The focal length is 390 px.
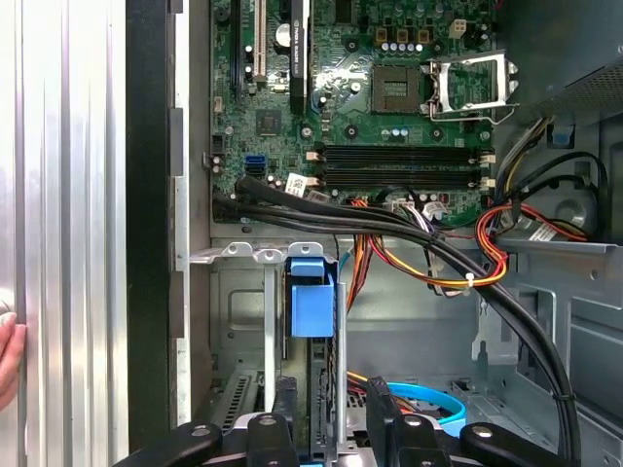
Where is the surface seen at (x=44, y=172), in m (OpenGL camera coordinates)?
(-0.238, 0.058, -0.339)

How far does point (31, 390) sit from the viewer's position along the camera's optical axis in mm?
343

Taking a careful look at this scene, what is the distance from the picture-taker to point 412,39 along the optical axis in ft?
1.087

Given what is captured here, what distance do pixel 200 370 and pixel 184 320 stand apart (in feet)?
0.393

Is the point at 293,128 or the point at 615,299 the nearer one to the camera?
the point at 615,299

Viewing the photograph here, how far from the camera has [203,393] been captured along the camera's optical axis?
28.9cm

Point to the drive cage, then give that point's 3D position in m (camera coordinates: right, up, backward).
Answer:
[242,302], at (-0.062, -0.057, -0.345)

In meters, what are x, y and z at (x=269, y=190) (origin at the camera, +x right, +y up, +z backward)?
(-0.029, 0.033, -0.265)

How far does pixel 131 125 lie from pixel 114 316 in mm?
232

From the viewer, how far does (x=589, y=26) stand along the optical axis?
235 mm

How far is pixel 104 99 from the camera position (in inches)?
13.37

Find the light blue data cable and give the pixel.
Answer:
(428, 399)

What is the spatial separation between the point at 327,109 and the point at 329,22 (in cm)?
7.5

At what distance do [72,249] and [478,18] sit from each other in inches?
16.25

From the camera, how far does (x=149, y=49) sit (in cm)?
17.1

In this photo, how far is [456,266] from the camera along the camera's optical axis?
268 mm

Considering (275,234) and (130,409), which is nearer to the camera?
(130,409)

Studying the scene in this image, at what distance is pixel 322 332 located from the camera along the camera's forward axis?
0.194 meters

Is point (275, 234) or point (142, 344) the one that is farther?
point (275, 234)
